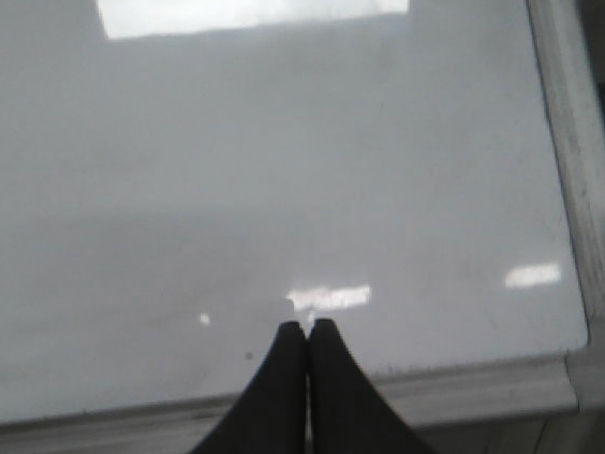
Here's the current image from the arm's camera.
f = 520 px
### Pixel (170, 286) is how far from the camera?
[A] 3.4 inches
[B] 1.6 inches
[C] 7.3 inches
[C] 7.3 inches

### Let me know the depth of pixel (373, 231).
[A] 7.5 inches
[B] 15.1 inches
[A] 7.5 inches

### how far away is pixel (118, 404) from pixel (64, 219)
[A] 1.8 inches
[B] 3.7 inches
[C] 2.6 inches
[C] 2.6 inches

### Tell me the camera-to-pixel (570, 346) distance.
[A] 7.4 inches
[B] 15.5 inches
[A] 7.4 inches

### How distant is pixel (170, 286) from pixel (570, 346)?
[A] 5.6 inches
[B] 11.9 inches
[A] 5.6 inches

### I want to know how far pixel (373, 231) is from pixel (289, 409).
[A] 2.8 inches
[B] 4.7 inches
[B] 4.7 inches

